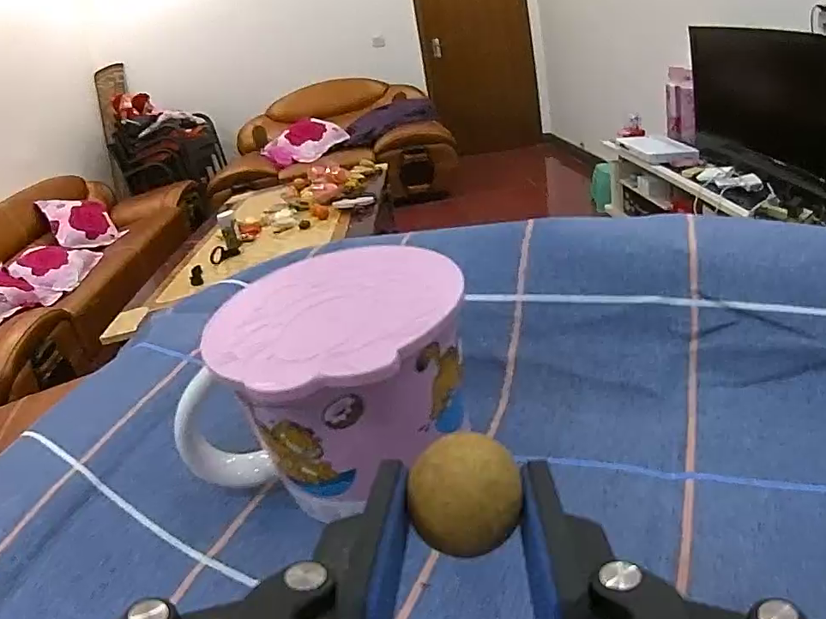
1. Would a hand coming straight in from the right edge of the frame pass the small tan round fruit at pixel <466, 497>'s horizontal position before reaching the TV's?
no
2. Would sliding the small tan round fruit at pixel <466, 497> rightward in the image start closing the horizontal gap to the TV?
yes
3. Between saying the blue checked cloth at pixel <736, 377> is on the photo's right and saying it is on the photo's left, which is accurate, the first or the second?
the first
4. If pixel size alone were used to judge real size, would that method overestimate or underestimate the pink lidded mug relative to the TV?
overestimate
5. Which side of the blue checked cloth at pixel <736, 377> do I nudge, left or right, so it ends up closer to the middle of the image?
right
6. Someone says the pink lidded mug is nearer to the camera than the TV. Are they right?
yes
